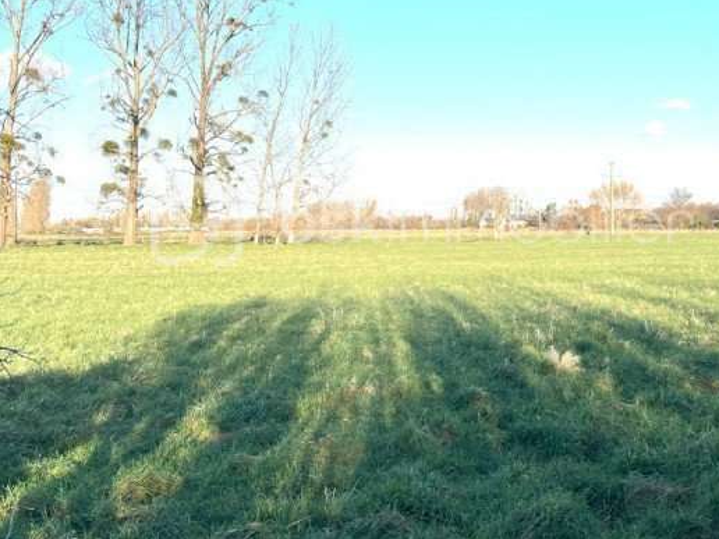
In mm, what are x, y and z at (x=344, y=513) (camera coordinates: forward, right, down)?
(4653, -77, 1497)

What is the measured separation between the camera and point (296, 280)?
2021 centimetres

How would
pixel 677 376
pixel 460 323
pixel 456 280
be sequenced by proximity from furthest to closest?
pixel 456 280
pixel 460 323
pixel 677 376

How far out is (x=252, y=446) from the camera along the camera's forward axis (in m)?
6.08

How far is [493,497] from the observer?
16.0 feet

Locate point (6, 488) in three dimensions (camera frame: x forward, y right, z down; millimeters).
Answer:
(5337, -2390, 1479)

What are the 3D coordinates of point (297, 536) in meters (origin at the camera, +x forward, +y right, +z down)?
(4.37, -0.34, 1.53)

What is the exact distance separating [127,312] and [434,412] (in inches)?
340

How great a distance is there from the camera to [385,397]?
23.7 feet

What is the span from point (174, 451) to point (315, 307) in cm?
828

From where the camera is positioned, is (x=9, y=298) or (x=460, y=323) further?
(x=9, y=298)

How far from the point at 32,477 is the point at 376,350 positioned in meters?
4.84

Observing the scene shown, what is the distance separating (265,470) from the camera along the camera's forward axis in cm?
549

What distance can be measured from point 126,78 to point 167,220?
8.16m

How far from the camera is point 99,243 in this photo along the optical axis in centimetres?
4351

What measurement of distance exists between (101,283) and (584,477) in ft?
53.8

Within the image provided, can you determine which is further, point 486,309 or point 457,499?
point 486,309

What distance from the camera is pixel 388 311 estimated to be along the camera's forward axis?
13453 millimetres

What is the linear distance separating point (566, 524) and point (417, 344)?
18.5 ft

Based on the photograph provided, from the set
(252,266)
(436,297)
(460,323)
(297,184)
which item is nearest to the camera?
(460,323)

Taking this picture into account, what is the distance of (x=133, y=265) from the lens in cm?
2612

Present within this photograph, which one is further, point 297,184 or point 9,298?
point 297,184

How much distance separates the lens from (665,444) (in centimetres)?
562
